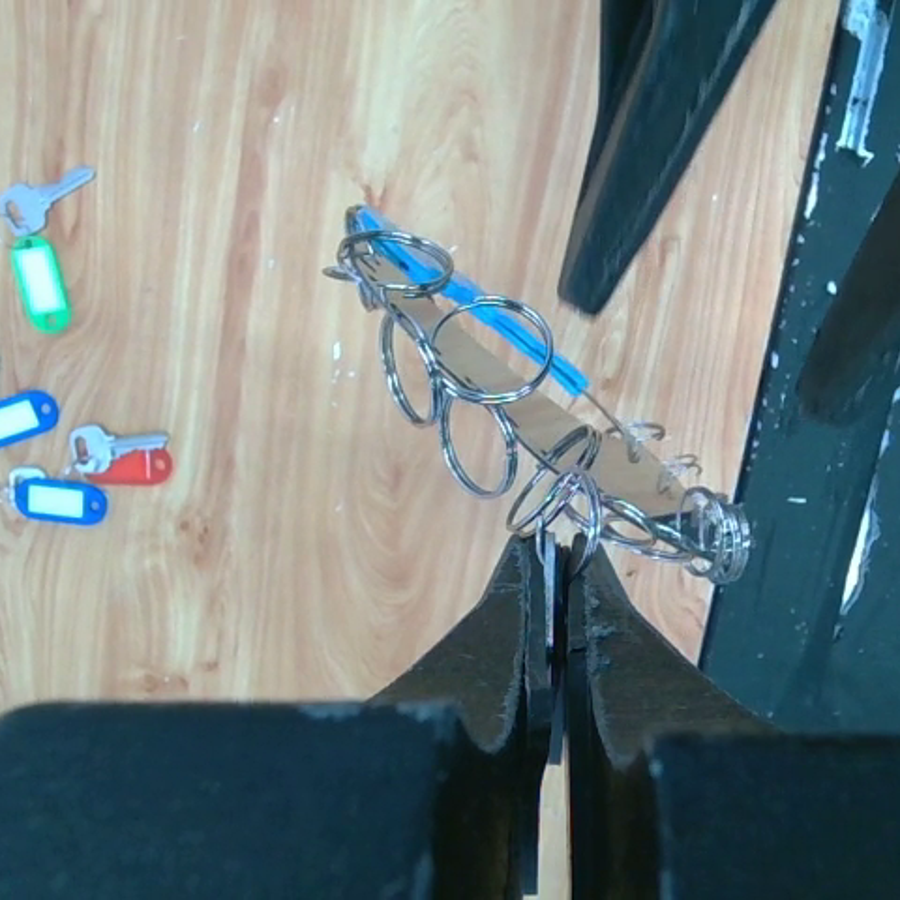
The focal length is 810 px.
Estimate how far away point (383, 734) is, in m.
0.03
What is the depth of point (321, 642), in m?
0.43
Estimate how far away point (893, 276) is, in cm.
11.4
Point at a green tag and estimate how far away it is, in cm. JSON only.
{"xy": [34, 261], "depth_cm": 40.4}
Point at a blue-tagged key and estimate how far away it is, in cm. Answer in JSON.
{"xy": [17, 417], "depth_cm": 41.8}
